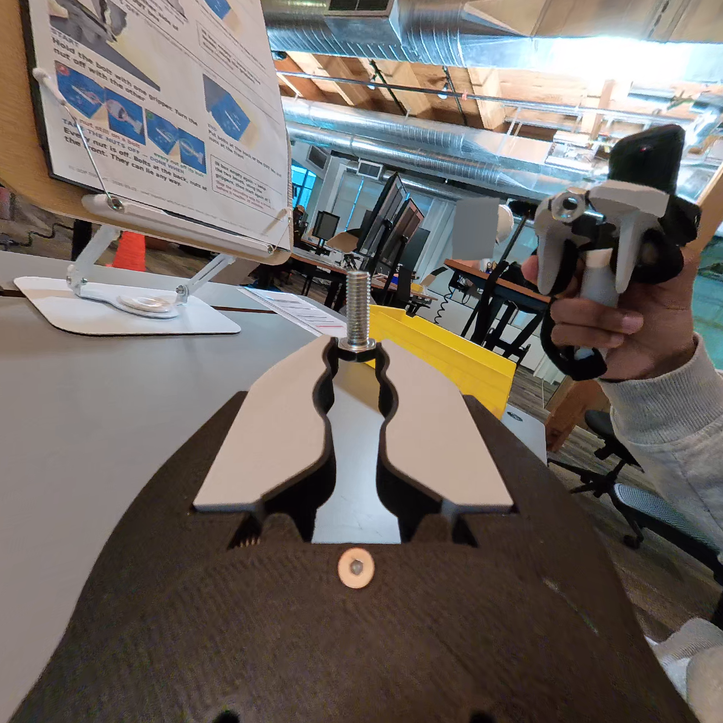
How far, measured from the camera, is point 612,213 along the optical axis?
0.180 metres

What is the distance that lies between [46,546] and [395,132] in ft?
20.221

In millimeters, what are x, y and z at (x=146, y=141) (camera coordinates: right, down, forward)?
(-211, -216, 298)

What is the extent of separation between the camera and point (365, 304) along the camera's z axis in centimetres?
12.4

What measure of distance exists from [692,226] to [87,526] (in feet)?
1.308

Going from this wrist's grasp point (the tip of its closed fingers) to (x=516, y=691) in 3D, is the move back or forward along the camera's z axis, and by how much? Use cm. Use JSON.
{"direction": "back", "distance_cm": 10.6}

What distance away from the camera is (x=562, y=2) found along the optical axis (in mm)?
1936

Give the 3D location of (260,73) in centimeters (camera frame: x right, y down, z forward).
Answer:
(-14.4, -40.9, 43.1)

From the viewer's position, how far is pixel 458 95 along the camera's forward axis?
11.592 feet

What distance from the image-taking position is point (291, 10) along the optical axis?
2.883m

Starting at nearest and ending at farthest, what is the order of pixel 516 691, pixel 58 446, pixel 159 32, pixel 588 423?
pixel 516 691, pixel 58 446, pixel 159 32, pixel 588 423

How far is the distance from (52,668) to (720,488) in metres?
0.407

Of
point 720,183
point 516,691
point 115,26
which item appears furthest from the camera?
point 720,183

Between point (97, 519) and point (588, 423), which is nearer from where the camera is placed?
point (97, 519)

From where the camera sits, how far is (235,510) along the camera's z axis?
0.206 feet

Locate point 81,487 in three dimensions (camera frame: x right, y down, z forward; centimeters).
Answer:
(-16.5, 7.4, 17.8)

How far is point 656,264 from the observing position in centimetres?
19.5

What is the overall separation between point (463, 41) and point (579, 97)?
227.1 centimetres

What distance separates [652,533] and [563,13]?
3.397 metres

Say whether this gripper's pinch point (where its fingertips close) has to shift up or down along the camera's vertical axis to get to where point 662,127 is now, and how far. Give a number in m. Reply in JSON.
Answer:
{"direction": "up", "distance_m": 0.173}

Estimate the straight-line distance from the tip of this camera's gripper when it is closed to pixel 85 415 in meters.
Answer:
0.226

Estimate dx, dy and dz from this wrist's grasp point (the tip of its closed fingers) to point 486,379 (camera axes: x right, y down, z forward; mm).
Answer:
(195, 37, 325)

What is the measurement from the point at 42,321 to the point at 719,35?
3135 millimetres

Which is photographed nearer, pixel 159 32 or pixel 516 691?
pixel 516 691

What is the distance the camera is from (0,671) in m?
0.109

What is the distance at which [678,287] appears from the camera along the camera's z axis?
214mm

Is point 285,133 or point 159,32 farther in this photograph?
point 285,133
